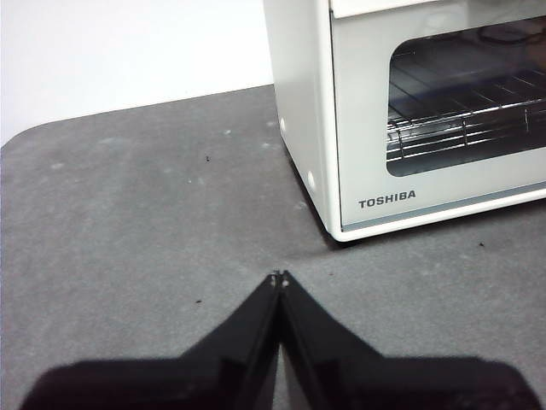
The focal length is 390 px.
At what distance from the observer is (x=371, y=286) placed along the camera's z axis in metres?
0.273

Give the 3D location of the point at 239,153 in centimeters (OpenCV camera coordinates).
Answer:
(-5.0, -6.5, 48.3)

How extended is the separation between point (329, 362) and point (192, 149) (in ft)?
1.562

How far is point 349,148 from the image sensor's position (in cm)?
24.2

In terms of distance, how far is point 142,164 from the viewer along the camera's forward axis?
49.3cm

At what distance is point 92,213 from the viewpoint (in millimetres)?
406

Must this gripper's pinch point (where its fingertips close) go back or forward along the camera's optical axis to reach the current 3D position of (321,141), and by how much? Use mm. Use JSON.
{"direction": "forward", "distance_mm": 121}

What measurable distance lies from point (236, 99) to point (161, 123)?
132 mm

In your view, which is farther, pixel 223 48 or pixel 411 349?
pixel 223 48

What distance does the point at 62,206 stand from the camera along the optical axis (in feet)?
1.407

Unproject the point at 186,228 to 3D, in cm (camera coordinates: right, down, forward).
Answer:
(-8.7, 2.1, 36.2)

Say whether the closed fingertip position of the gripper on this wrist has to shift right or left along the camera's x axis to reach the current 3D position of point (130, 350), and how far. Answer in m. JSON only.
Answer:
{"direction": "left", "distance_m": 0.098}

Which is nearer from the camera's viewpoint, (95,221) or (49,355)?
(49,355)

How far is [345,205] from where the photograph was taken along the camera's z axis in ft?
0.870

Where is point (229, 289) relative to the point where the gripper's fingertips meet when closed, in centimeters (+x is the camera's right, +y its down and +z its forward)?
(-3.8, 3.3, 16.6)

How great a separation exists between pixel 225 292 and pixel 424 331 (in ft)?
0.454

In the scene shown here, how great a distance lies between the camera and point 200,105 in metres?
0.657

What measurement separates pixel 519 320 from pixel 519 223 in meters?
0.102

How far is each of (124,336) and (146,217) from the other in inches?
5.83

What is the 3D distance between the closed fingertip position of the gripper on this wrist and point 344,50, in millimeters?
146

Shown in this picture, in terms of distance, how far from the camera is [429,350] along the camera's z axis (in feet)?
0.745

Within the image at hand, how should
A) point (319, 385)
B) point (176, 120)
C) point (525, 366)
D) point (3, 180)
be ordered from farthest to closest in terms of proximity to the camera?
point (176, 120) → point (3, 180) → point (525, 366) → point (319, 385)

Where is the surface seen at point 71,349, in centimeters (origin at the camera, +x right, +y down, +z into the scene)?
(-14.0, 9.7, 26.2)

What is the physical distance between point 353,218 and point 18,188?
0.432 m

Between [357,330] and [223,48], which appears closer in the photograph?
[357,330]

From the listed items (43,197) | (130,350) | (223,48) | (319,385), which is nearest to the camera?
(319,385)

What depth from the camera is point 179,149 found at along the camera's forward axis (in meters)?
0.517
